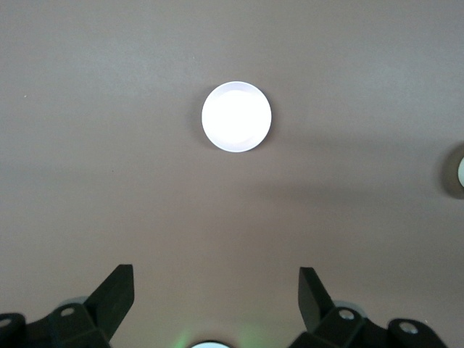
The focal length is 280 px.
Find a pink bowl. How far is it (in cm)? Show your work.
Pixel: (236, 117)
Endpoints: (236, 81), (236, 152)
Size in the image = 152 - 81 = 71 px
Real size ≈ 12.6 cm
Depth = focal length * real size / size in the image = 280 * 12.6 / 71 = 49.7 cm
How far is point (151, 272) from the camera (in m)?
0.62
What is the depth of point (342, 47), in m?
0.49
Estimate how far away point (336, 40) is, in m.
0.49
